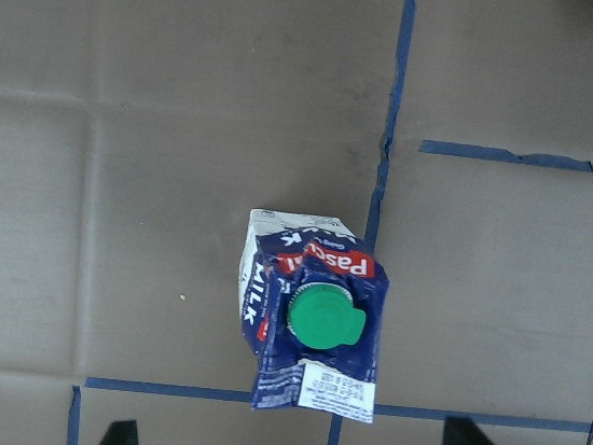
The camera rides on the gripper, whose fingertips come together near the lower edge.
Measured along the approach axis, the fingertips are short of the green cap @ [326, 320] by 0.080 m.
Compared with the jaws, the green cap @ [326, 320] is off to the right.
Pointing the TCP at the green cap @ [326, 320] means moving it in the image up.
